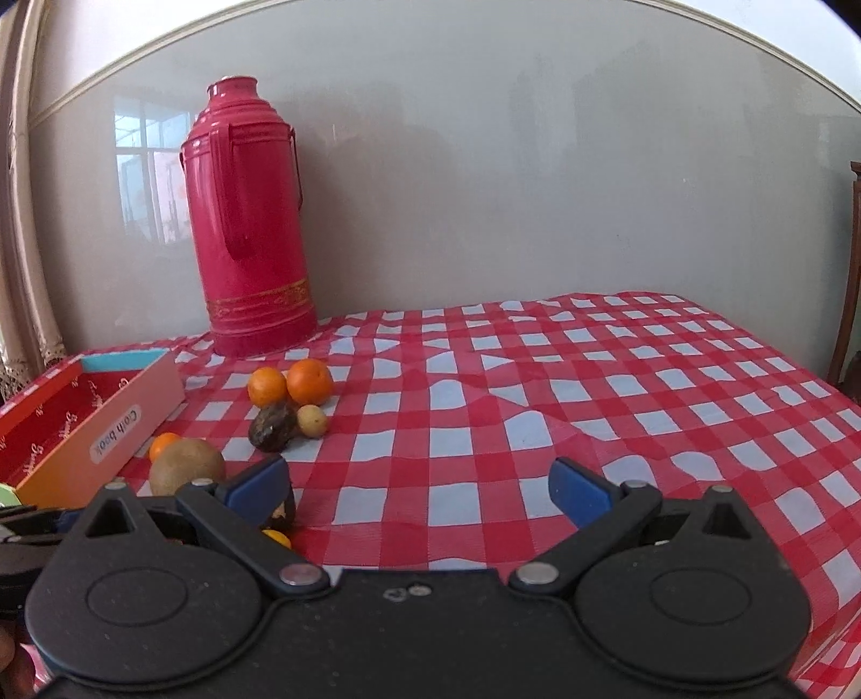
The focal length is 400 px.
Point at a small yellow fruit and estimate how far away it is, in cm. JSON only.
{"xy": [312, 421], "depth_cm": 26.8}
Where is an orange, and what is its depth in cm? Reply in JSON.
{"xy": [267, 384], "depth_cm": 30.4}
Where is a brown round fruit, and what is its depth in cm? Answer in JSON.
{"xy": [186, 459], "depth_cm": 20.0}
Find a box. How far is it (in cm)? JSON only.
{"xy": [114, 399], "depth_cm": 24.2}
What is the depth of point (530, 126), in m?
0.455
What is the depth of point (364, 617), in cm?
4.7
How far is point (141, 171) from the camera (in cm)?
46.3
